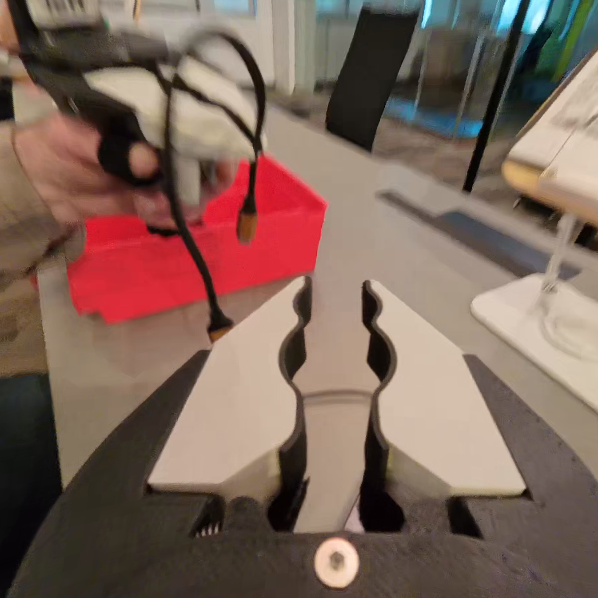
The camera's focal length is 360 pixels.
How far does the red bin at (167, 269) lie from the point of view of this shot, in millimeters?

409 mm

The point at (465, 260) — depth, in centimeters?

54.3 cm

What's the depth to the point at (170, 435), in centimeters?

7.3 cm

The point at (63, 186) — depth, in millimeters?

262 mm

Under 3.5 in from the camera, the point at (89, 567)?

Yes

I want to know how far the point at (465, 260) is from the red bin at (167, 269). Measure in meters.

0.428 m

